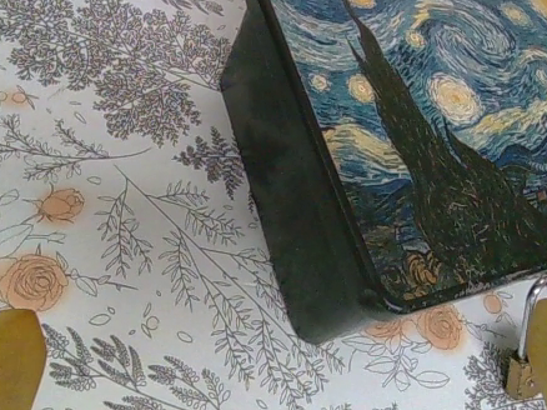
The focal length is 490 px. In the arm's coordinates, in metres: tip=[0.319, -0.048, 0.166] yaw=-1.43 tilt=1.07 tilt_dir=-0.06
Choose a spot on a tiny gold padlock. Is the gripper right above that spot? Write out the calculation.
Tiny gold padlock: pixel (521, 375)
Going straight down, the gripper lands at: (165, 407)
Gap right in the picture ≈ 0.184 m
Gap up in the picture ≈ 0.018 m
Picture right, in the arm's axes = (cos(yaw), sin(yaw)) = (cos(-1.43), sin(-1.43)) = (0.140, -0.990)
Picture up, in the arm's axes = (-sin(yaw), cos(yaw)) = (0.990, 0.140)
Move = gap right × picture right + gap up × picture up = 0.184 × (0.140, -0.990) + 0.018 × (0.990, 0.140) = (0.044, -0.180) m
New position = tip + move = (0.319, -0.048) + (0.044, -0.180) = (0.363, -0.228) m
Distance to move = √(0.044² + (-0.180)²) = 0.185 m
Lined up (within 0.02 m)? 0.185 ≥ 0.02, so no
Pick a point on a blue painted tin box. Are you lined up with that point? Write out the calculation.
Blue painted tin box: pixel (458, 125)
Going straight down, the gripper lands at: (165, 407)
Gap right in the picture ≈ 0.115 m
Gap up in the picture ≈ 0.118 m
Picture right, in the arm's axes = (cos(yaw), sin(yaw)) = (cos(-1.43), sin(-1.43)) = (0.140, -0.990)
Picture up, in the arm's axes = (-sin(yaw), cos(yaw)) = (0.990, 0.140)
Move = gap right × picture right + gap up × picture up = 0.115 × (0.140, -0.990) + 0.118 × (0.990, 0.140) = (0.133, -0.097) m
New position = tip + move = (0.319, -0.048) + (0.133, -0.097) = (0.452, -0.145) m
Distance to move = √(0.133² + (-0.097)²) = 0.165 m
Lined up (within 0.02 m)? 0.165 ≥ 0.02, so no
